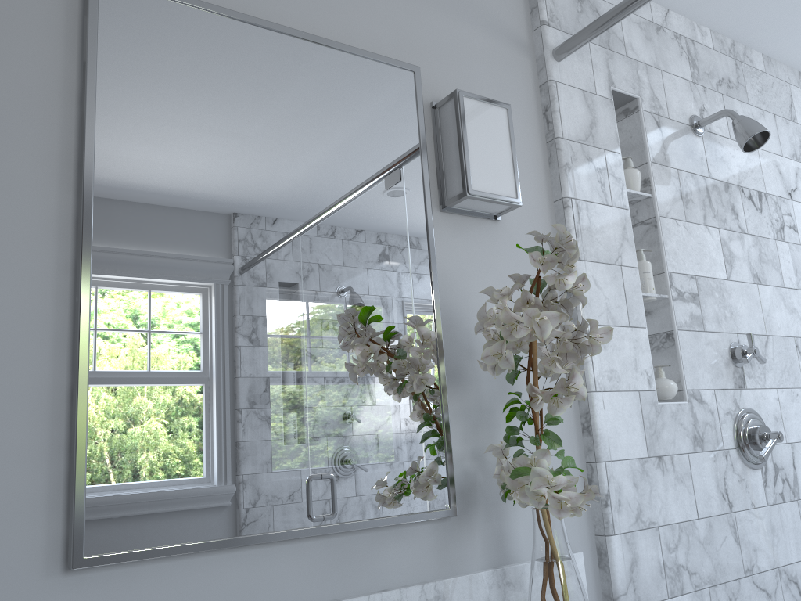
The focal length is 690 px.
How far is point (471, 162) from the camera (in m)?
1.539
